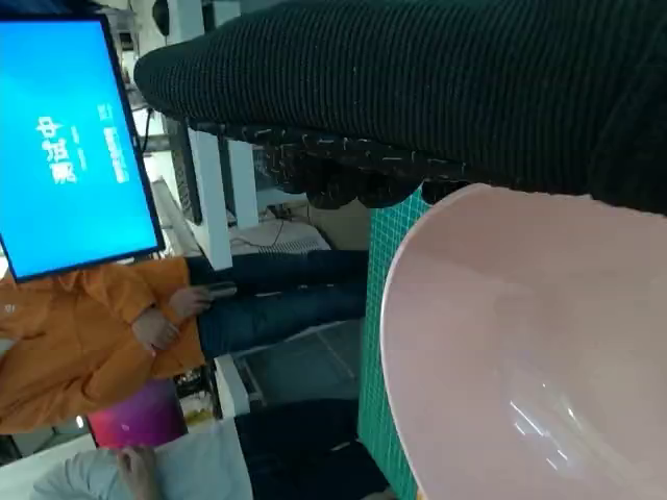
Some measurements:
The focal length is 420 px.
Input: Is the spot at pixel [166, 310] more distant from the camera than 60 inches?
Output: no
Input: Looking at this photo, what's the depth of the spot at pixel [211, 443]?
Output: approx. 48.4 inches
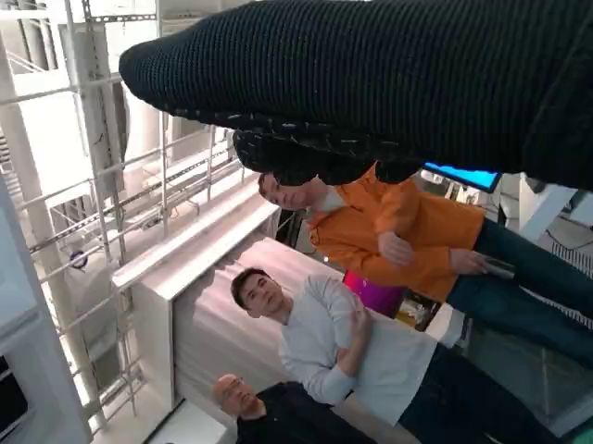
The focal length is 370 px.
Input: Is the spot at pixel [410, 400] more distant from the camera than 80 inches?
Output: no
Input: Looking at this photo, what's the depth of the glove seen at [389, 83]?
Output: approx. 2.7 inches
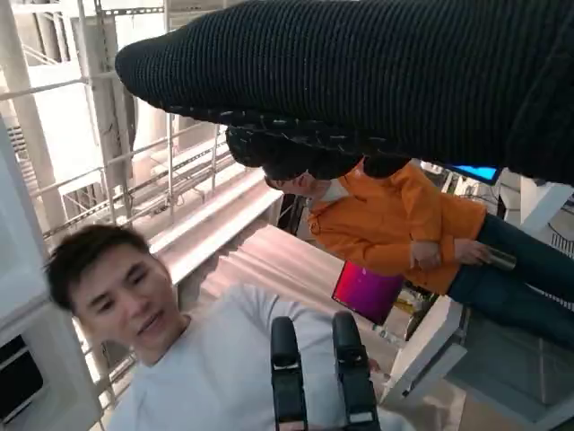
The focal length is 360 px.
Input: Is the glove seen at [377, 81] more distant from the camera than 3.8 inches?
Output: no
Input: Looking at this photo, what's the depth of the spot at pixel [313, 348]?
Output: approx. 19.7 inches
